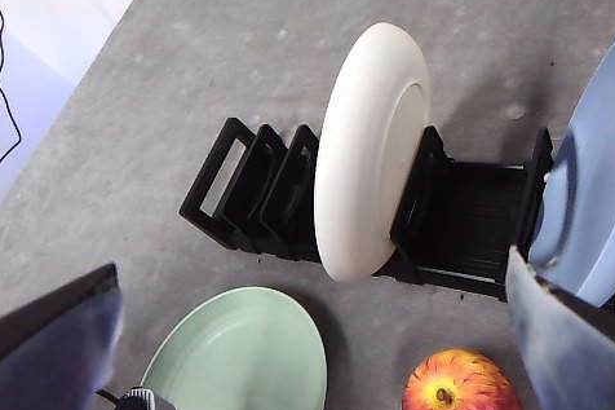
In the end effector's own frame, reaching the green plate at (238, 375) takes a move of 0.072 m to the left, 0.295 m down and 0.309 m forward.
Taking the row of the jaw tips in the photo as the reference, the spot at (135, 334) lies below it.
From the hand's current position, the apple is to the right.
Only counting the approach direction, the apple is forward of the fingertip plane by 0.167 m.
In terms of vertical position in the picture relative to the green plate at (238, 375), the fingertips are further up.
